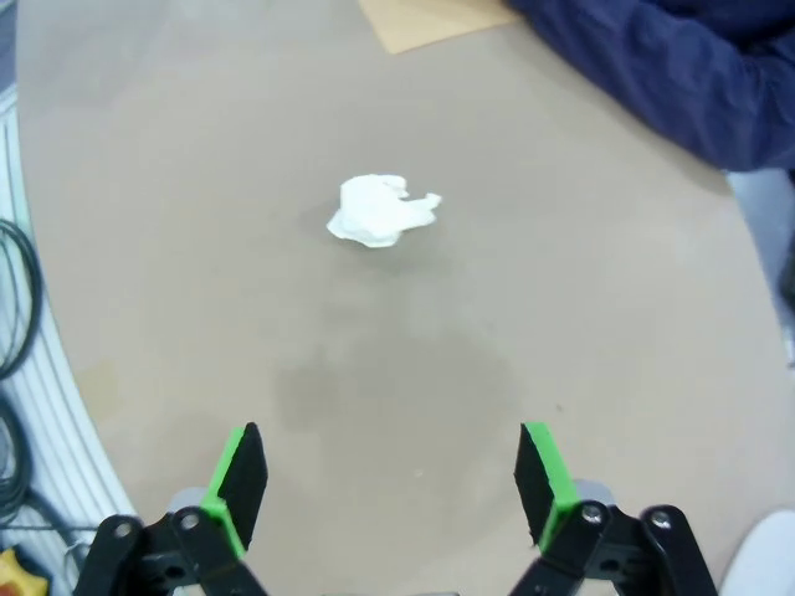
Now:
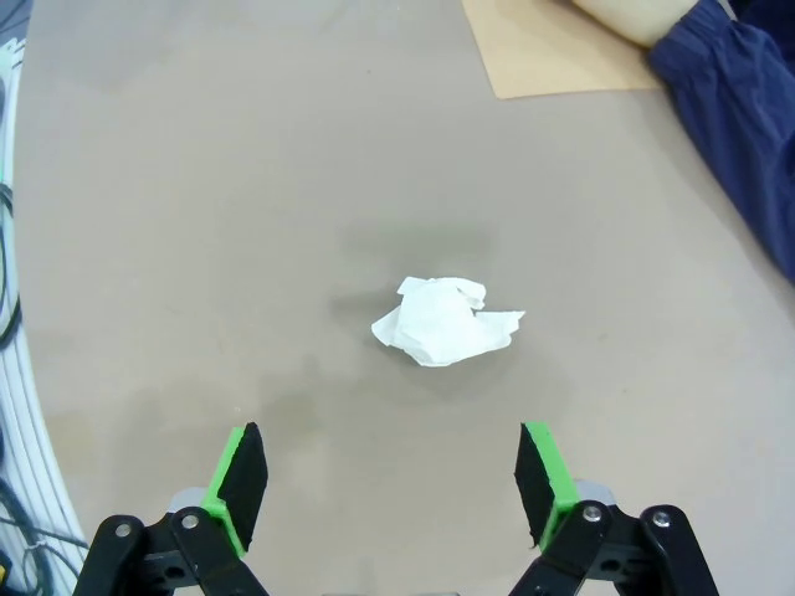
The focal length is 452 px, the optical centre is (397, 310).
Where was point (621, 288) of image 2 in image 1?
[515, 167]
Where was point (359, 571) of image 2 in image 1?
[359, 438]
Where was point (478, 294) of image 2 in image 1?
[400, 184]
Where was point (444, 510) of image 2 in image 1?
[415, 365]
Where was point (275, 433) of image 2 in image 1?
[270, 329]
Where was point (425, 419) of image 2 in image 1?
[383, 291]
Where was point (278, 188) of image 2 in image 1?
[243, 148]
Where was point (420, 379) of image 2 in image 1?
[372, 261]
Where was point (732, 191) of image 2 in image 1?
[595, 80]
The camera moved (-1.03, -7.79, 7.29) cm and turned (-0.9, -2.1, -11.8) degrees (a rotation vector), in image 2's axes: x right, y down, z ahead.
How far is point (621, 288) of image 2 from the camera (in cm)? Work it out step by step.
Same point in image 1: (515, 167)
Lens distortion: too large to triangulate
Depth: about 24.0 cm
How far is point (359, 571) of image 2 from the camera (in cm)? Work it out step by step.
Same point in image 1: (359, 438)
Lens distortion: too large to triangulate
Depth: about 24.0 cm
